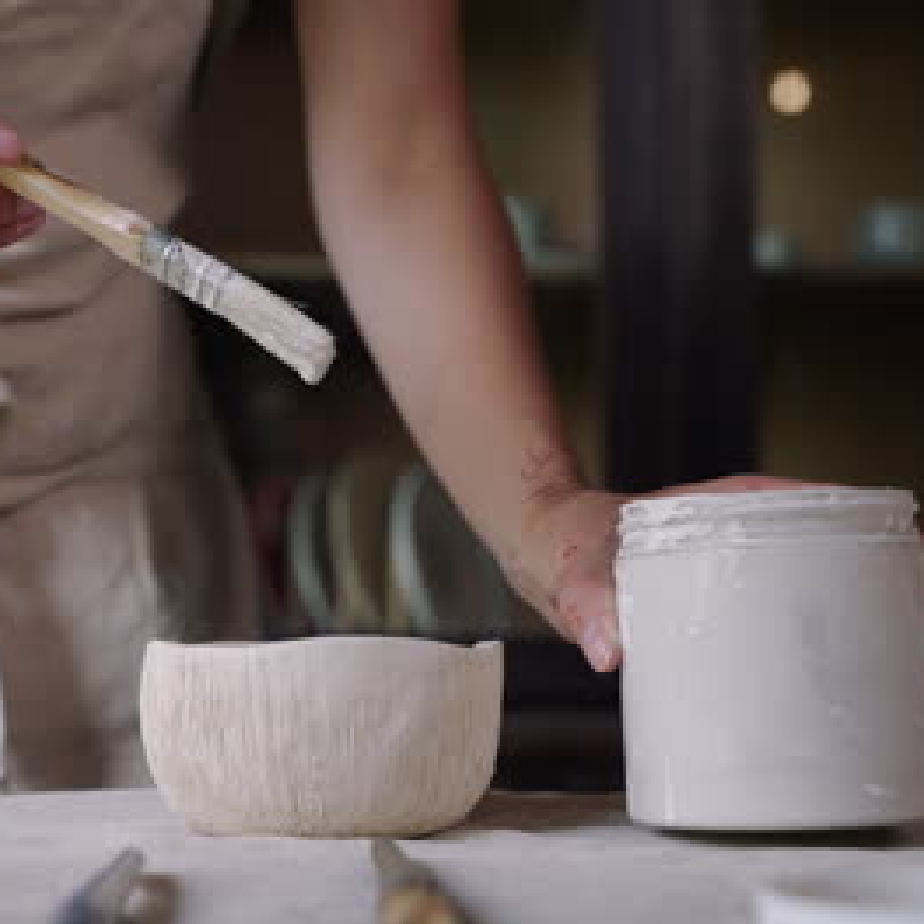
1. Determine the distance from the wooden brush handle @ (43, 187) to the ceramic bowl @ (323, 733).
9.8 in
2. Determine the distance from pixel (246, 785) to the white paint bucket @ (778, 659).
7.7 in
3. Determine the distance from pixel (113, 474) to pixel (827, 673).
23.6 in
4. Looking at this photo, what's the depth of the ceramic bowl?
45.1 in
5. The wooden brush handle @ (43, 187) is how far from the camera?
48.6 in
